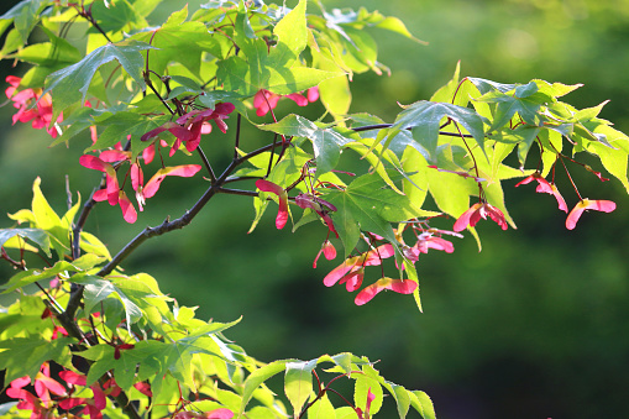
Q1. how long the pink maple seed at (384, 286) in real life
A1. It's about 2.9 centimeters long.

